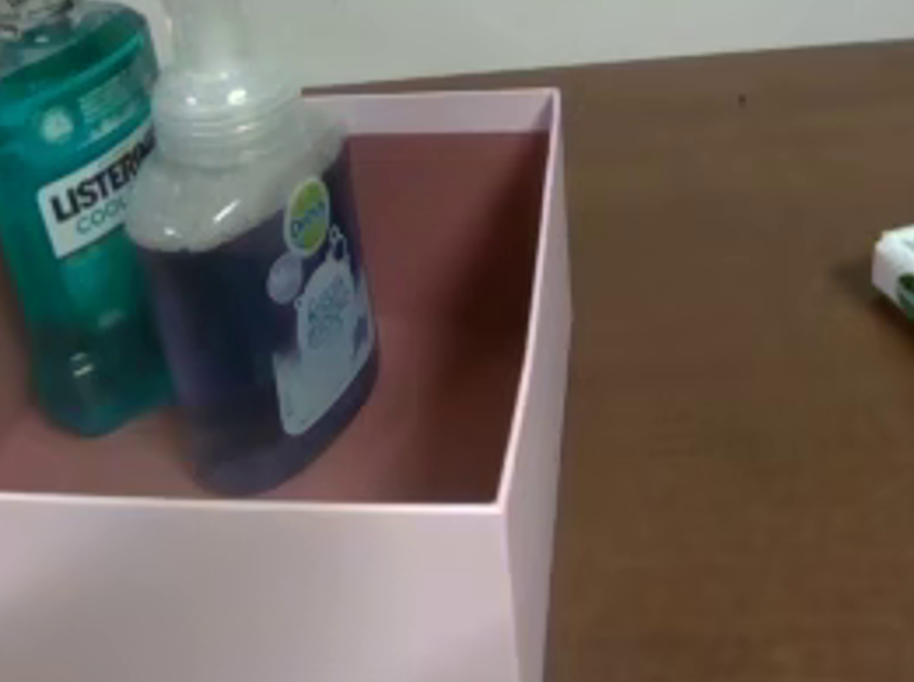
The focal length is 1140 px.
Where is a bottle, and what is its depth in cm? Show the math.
Position in the image: (243, 201)
Edge pixels: (130, 218), (347, 180)
Apparent span = √((347 - 130)² + (218 - 180)²) = 220 px
Physical span ≈ 6.6 cm
Depth = focal length × physical span / apparent span = 1140 × 6.6 / 220 = 34.2 cm
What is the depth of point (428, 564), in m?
0.218
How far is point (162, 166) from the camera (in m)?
0.331
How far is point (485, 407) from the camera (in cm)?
38.2
